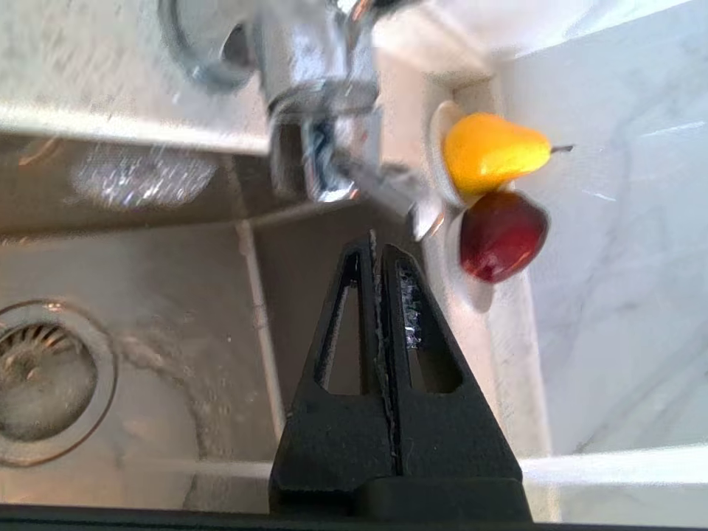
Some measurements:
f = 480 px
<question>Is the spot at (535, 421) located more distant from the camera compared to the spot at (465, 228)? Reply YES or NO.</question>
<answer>YES</answer>
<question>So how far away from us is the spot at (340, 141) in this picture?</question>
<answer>7.1 in</answer>
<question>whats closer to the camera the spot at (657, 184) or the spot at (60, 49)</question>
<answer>the spot at (60, 49)</answer>
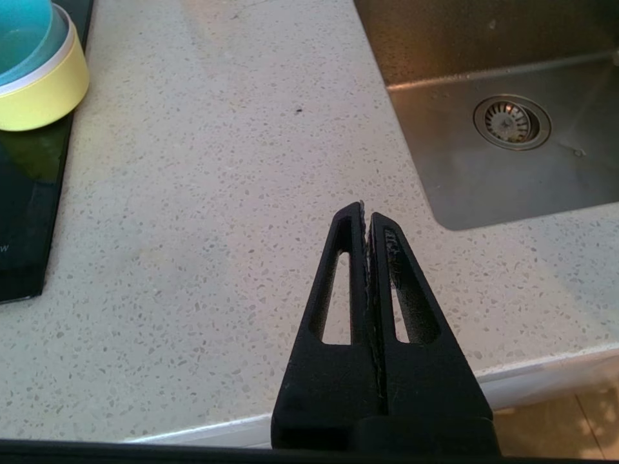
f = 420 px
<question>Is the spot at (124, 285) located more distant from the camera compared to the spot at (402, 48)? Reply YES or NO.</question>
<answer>NO</answer>
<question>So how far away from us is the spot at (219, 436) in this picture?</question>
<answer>10.1 in</answer>
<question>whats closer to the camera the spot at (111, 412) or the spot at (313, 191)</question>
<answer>the spot at (111, 412)</answer>
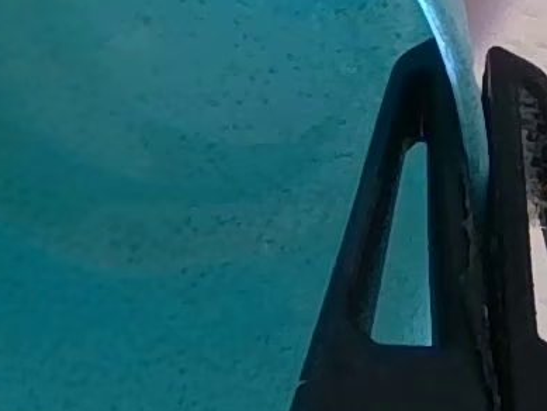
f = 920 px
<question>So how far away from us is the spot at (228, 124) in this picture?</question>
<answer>6.8 in</answer>
